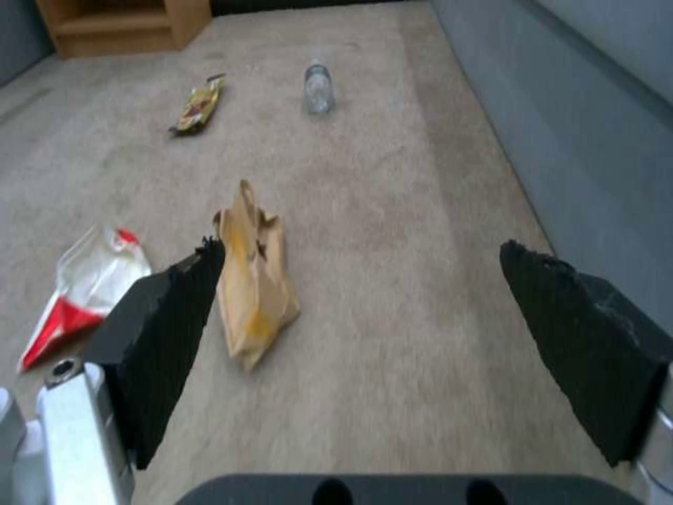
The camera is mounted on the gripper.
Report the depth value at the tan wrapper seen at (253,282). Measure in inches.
13.9

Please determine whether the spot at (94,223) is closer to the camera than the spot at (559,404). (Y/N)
N

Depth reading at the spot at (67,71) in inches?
40.2

